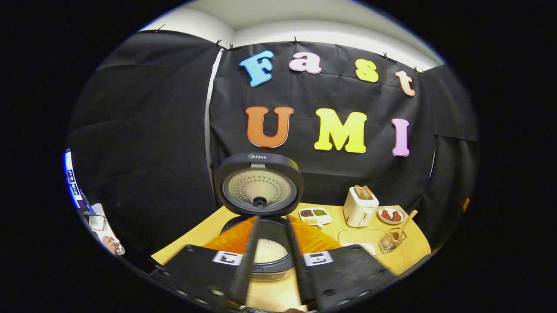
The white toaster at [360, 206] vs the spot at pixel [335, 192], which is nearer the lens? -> Going with the white toaster at [360, 206].
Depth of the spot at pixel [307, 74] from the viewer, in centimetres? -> About 70.6 centimetres from the camera.
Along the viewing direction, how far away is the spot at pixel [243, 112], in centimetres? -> Close to 83.4 centimetres.
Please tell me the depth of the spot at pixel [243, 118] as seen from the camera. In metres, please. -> It's roughly 0.839 metres from the lens.
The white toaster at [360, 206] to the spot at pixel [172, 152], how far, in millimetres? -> I'd say 1013 millimetres.
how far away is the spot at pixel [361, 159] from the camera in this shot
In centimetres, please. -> Maybe 72.3 centimetres.
